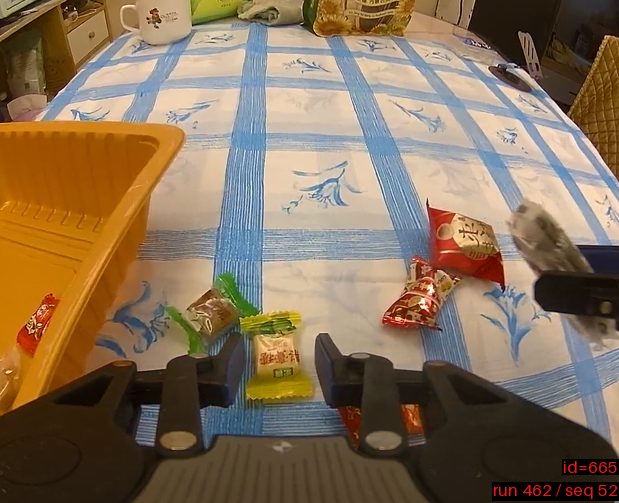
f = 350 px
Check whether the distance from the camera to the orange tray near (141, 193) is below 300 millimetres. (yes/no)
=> yes
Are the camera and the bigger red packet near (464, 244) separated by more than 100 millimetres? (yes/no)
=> yes
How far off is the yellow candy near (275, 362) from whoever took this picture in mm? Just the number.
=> 162
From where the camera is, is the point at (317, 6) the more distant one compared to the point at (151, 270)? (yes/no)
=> yes
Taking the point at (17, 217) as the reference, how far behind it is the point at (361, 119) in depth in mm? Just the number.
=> 113
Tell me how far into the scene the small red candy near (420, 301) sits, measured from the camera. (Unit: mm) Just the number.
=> 186
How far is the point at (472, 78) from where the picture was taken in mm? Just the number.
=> 446
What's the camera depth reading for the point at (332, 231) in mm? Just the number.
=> 230
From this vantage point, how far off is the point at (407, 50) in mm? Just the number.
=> 475
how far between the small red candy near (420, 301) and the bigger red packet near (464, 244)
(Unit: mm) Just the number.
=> 47
